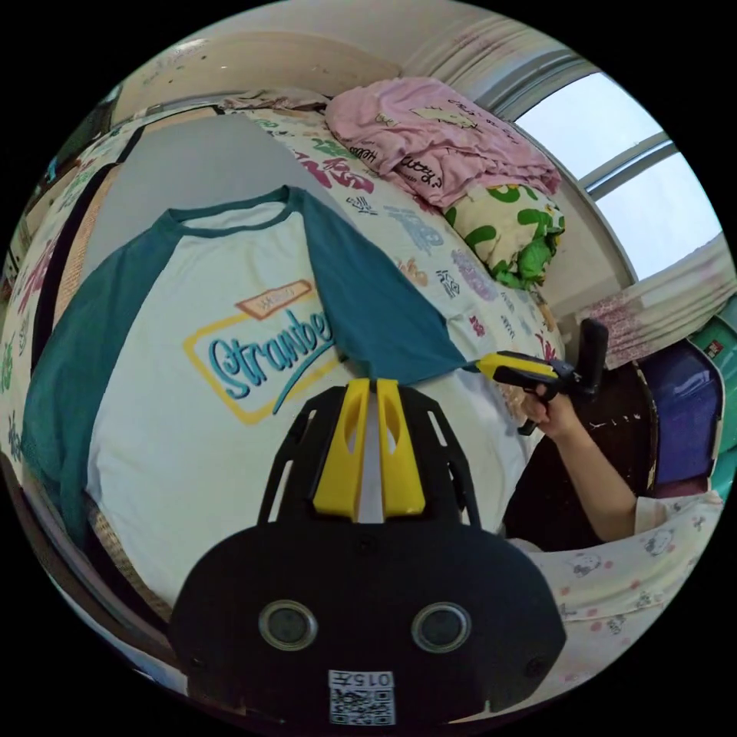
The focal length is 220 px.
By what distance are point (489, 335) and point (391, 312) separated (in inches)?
13.54

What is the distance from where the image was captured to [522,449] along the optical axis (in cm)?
50.0

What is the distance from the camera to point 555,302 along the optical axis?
1.043 m

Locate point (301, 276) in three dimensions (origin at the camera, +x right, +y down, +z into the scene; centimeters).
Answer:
(-10.7, -15.2, 29.9)

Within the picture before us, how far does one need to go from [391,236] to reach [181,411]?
534 mm

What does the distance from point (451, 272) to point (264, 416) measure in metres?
0.574

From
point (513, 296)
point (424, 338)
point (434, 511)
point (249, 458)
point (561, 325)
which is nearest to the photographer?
point (434, 511)

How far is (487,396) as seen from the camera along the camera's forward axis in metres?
0.453

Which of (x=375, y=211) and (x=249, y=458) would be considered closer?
(x=249, y=458)

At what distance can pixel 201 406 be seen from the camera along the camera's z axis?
192 mm

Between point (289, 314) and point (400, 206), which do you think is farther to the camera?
point (400, 206)

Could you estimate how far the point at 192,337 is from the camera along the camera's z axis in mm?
204

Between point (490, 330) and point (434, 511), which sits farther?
point (490, 330)

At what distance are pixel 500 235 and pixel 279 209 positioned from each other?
0.731 metres

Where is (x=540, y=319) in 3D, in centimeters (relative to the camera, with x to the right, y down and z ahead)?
(86.5, -29.2, 88.6)

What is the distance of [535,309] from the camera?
90.0cm

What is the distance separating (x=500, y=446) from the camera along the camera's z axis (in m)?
0.440

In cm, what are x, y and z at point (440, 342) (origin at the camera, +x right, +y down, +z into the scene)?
(13.1, -6.6, 39.6)

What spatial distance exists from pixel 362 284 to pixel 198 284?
9.99 inches

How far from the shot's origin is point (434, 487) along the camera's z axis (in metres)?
0.066

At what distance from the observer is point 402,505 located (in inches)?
2.44

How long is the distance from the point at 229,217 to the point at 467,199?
0.791 m

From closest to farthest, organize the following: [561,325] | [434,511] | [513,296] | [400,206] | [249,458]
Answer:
[434,511] → [249,458] → [400,206] → [513,296] → [561,325]
